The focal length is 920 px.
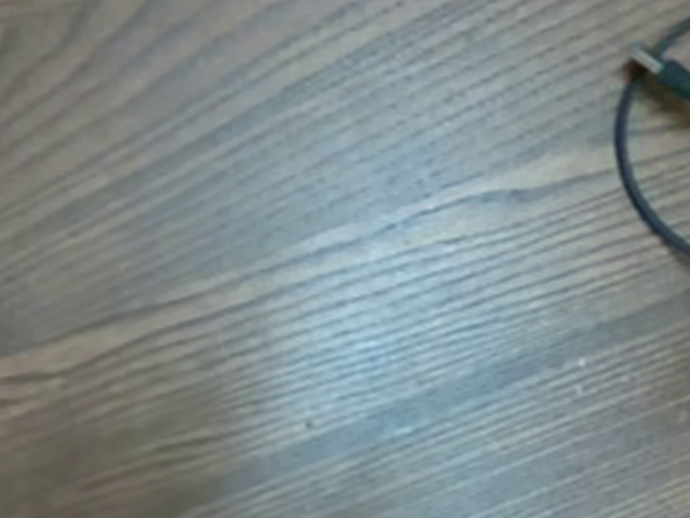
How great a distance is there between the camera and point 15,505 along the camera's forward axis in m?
0.344

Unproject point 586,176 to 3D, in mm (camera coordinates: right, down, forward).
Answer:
(101, -34, 380)

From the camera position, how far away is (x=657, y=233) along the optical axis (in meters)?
0.379

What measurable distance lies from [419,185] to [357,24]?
0.071 meters

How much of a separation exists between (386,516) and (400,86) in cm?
17.2

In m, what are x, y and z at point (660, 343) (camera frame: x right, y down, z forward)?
(0.131, 0.035, 0.372)

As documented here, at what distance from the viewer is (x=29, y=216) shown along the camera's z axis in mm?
360

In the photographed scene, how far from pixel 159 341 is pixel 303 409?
0.061 metres

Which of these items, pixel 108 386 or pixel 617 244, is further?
pixel 617 244

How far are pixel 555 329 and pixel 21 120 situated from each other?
0.225 m

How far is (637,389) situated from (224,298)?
6.72 inches

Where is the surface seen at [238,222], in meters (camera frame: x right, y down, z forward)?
(-0.041, -0.014, 0.366)

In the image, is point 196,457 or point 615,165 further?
point 615,165

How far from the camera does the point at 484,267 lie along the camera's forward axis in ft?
1.217

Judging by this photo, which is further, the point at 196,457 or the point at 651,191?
the point at 651,191

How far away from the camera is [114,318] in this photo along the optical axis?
35.7 cm

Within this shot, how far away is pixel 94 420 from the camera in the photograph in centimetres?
35.0

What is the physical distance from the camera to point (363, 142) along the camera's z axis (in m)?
0.375

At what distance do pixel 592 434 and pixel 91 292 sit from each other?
0.673 ft

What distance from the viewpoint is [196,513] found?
0.348 meters

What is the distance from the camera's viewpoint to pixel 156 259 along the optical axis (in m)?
0.361
